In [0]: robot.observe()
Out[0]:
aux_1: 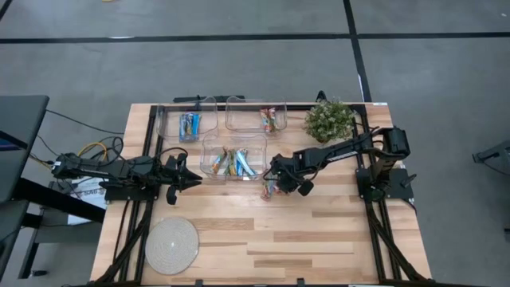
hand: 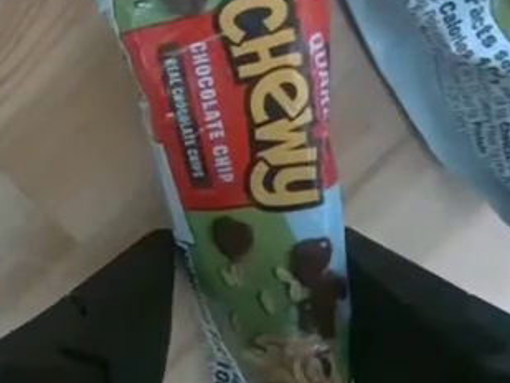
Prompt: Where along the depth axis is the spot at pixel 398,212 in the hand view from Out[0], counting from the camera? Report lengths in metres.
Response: 0.121 m

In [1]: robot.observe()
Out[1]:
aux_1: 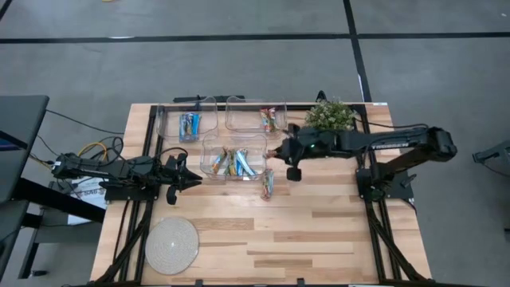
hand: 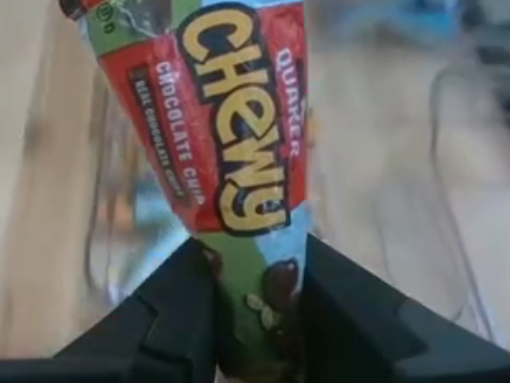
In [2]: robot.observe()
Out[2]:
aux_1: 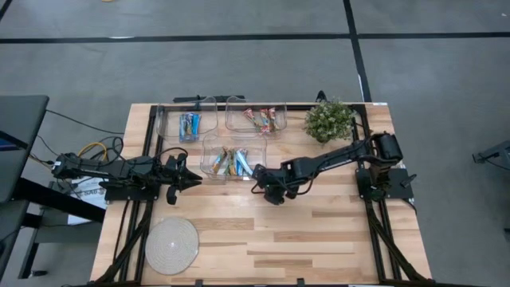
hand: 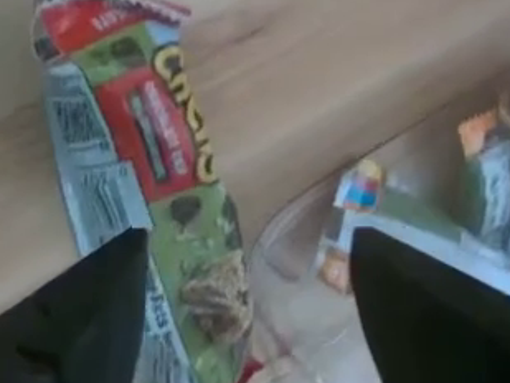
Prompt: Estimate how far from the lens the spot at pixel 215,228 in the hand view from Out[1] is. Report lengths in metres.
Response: 0.086 m

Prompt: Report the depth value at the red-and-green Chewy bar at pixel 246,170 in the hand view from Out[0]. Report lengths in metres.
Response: 0.080 m

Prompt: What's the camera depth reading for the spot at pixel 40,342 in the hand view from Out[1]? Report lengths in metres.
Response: 0.288 m

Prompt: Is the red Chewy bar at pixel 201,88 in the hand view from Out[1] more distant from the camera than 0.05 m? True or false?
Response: True

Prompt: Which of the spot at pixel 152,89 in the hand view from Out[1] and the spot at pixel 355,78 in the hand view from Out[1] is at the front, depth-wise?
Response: The spot at pixel 152,89 in the hand view from Out[1]

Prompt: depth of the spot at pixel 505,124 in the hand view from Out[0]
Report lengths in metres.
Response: 0.099 m

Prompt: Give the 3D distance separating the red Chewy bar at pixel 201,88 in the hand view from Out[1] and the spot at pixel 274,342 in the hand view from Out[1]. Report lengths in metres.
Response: 0.043 m

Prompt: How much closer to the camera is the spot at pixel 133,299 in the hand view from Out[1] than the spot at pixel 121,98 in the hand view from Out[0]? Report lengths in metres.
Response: 0.022 m

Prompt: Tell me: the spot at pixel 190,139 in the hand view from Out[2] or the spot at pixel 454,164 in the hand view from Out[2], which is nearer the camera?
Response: The spot at pixel 190,139 in the hand view from Out[2]

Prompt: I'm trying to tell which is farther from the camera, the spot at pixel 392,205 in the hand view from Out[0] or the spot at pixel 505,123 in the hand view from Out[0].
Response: The spot at pixel 392,205 in the hand view from Out[0]

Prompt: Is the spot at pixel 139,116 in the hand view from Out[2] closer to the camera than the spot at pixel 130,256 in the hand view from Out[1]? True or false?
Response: True

